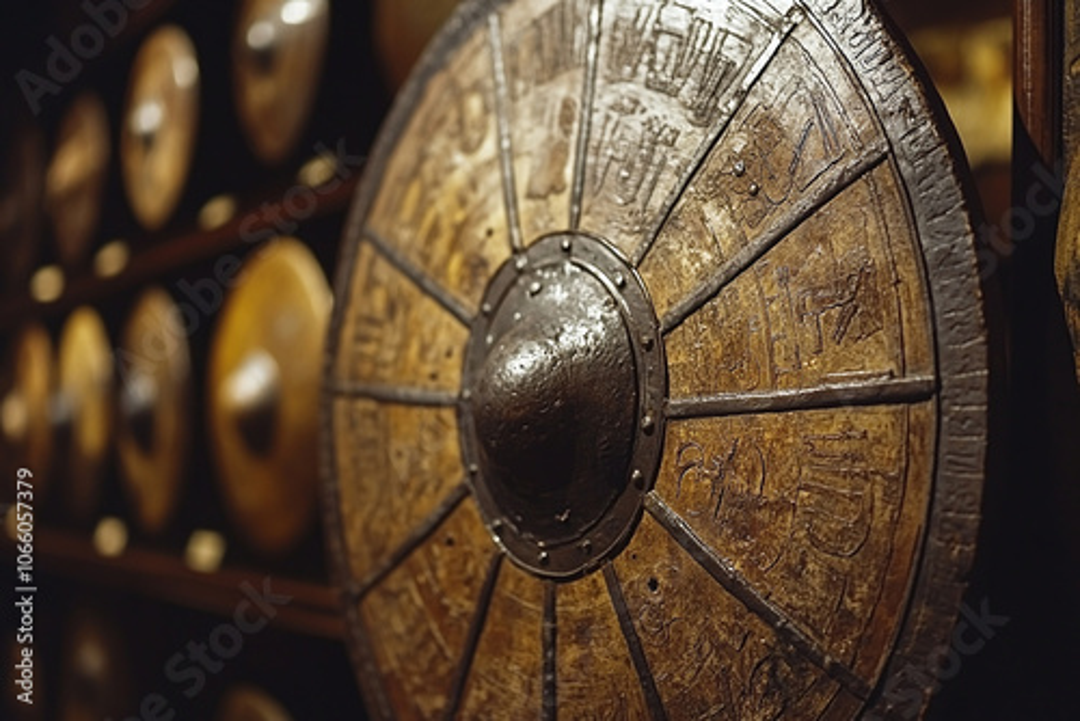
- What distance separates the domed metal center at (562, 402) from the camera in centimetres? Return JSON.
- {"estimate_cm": 101.7}
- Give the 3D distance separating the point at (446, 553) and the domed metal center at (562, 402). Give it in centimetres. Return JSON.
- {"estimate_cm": 15.0}
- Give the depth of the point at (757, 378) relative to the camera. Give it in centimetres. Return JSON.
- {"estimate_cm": 95.5}
